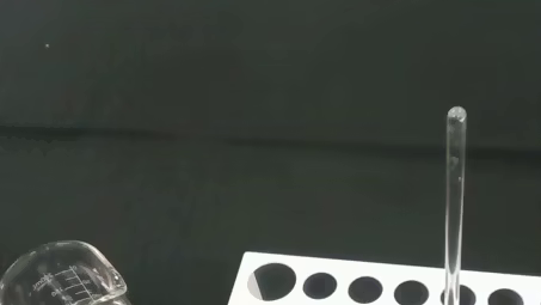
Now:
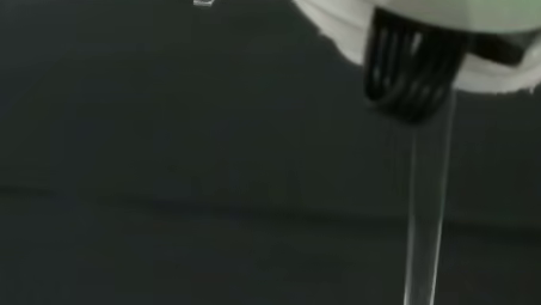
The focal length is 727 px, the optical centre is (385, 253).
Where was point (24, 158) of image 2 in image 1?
[148, 107]
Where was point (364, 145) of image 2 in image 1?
[412, 83]
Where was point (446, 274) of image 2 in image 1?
[480, 190]
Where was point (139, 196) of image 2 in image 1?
[241, 136]
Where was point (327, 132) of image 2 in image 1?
[382, 72]
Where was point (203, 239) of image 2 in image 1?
[294, 169]
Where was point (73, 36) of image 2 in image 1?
out of view
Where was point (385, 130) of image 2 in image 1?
[428, 69]
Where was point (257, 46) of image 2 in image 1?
out of view
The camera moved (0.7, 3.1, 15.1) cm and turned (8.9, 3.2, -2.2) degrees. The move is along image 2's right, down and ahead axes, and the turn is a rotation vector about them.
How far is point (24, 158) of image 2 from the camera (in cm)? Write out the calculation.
Match in image 1: (148, 107)
Lens distortion: small
Corrected for the turn = (148, 107) rotated by (-8.9, -3.2, 2.2) degrees = (111, 210)
Shift in x = 111 - 24 = 87 px
Pixels from centre = 111 - 385 = -274 px
Depth = (focal length * move right - pixels from centre * move ahead) / shift = (727 * 0.7 - (-274) * 15.1) / 87 = (508.9 - (-4137.4)) / 87 = 4646.3 / 87 = 53.4 cm
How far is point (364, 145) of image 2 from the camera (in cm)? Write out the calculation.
Match in image 1: (412, 83)
Lens distortion: small
Corrected for the turn = (412, 83) rotated by (-8.9, -3.2, 2.2) degrees = (375, 199)
Shift in y = 199 - 145 = 54 px
Pixels from centre = 199 - 253 = -54 px
Depth = (focal length * move down - pixels from centre * move ahead) / shift = (727 * 3.1 - (-54) * 15.1) / 54 = (2253.7 - (-815.4)) / 54 = 3069.1 / 54 = 56.8 cm
